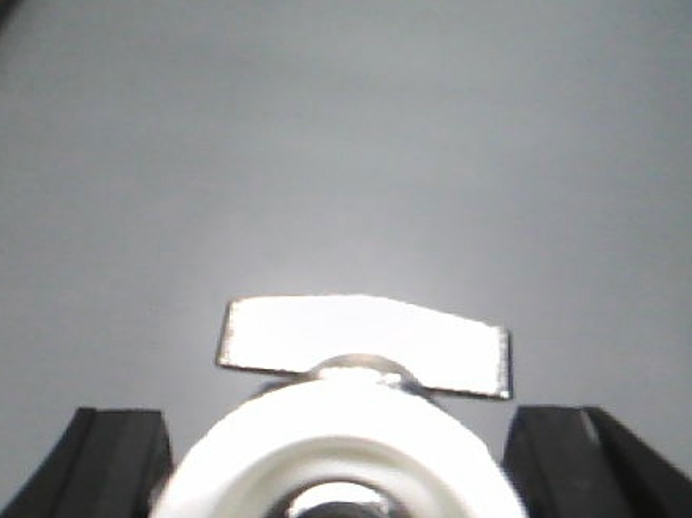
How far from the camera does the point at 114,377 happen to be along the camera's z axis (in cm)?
125.3

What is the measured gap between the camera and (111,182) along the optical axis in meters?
1.51

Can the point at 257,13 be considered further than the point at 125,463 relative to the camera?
Yes

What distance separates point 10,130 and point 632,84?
133.3 cm

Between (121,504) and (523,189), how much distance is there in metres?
1.57

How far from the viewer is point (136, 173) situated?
5.009 feet

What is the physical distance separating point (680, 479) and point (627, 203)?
157.9cm

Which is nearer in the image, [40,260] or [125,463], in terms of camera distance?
[125,463]

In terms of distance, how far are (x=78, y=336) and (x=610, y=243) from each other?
100.5 cm

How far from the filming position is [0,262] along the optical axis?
54.96 inches

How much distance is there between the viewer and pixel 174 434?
4.010ft

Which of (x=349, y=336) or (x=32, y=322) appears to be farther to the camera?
(x=32, y=322)

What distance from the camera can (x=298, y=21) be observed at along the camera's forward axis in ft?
5.98

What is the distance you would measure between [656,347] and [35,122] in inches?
49.37

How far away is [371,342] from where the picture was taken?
16.1 cm

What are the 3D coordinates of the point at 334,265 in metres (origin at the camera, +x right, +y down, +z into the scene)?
(-0.020, 0.011, 1.386)

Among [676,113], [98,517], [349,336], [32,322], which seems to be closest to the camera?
[98,517]

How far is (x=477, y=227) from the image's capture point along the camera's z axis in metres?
1.52

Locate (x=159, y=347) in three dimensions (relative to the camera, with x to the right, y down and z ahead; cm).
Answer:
(-30.9, 14.7, 129.8)

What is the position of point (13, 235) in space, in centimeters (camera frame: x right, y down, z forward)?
(-60.4, -4.3, 142.7)

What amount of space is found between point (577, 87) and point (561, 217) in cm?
38.7

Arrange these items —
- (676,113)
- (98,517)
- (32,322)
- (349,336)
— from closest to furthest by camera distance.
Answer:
(98,517), (349,336), (32,322), (676,113)

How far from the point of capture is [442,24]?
1862 millimetres
